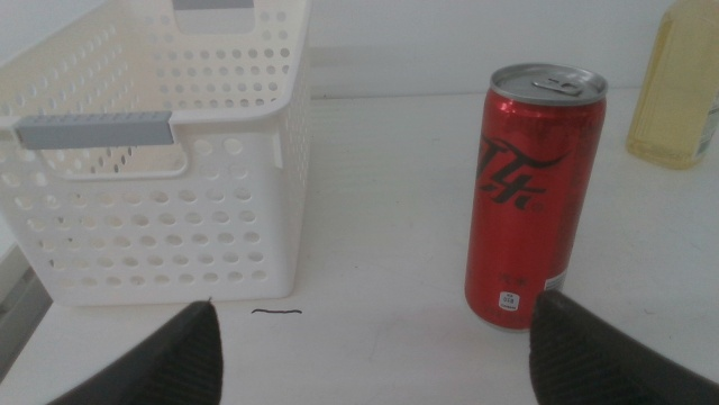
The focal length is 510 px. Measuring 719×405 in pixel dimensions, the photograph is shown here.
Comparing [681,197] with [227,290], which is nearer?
[227,290]

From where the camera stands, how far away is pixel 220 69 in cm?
47.9

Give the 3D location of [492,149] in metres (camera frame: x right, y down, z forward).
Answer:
(0.063, -0.026, 0.243)

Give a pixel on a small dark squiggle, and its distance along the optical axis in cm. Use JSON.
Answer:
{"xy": [276, 312], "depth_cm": 32.3}

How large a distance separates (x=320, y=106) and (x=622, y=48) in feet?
1.157

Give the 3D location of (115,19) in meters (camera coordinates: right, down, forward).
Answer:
(-0.208, -0.156, 0.437)

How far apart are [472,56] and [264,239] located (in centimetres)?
39.9

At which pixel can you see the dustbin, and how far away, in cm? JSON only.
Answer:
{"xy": [157, 214], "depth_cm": 27.3}

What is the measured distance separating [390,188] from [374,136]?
0.322 ft

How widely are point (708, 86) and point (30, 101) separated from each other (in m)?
0.492

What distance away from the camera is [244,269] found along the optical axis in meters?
0.299

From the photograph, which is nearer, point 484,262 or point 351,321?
point 484,262

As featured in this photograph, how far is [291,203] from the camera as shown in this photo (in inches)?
12.40

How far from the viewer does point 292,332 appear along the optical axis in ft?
1.015

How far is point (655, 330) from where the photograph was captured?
0.984 ft

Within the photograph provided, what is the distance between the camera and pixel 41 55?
33.5 centimetres

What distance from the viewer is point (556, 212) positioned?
0.249m

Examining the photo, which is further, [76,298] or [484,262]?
[76,298]

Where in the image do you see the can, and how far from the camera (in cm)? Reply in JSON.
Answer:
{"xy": [535, 208], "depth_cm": 24.8}

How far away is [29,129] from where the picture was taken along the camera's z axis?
233 millimetres
